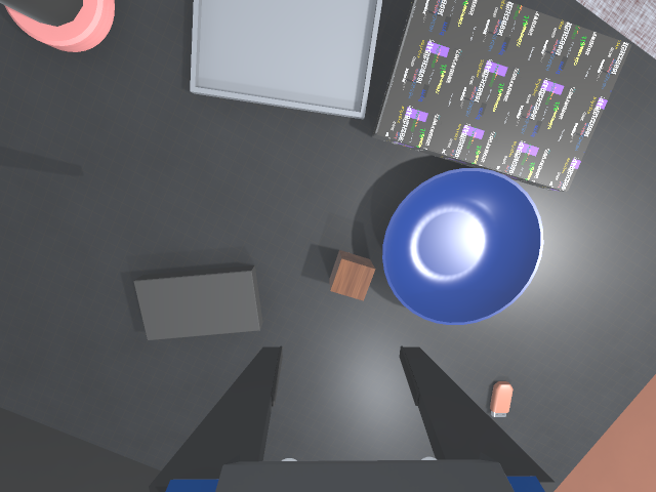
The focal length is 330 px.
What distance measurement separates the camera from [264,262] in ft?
1.236

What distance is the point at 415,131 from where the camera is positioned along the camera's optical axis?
319mm

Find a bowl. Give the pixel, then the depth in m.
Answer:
[462,246], 0.375 m

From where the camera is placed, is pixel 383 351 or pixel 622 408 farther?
pixel 622 408

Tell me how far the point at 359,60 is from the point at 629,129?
29.7 cm

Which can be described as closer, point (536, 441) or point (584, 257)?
point (584, 257)

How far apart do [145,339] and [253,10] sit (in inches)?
14.69

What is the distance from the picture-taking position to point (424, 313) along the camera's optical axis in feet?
1.189

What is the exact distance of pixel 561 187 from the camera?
33.6cm

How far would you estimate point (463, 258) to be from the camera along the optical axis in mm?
378

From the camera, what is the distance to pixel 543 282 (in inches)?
15.44

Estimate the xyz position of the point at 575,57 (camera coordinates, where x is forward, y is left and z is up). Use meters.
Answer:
(0.308, -0.229, 0.174)

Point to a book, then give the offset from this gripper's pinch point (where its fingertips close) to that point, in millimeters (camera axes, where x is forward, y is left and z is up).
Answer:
[499,88], offset (163, -155, 195)

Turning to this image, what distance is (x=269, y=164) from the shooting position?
352 millimetres

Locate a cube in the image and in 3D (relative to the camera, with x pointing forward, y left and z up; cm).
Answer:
(352, 275), at (34.4, -2.5, -3.0)

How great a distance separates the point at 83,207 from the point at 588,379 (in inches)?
25.02

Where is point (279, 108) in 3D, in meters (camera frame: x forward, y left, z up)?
(0.339, 0.050, 0.140)

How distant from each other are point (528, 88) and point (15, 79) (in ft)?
1.621

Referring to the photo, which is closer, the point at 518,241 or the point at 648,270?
the point at 518,241

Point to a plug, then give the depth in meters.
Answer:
[500,399], 0.416 meters

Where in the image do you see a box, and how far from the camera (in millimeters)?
[199,302], 363 millimeters

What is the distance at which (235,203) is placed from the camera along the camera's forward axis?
14.18 inches
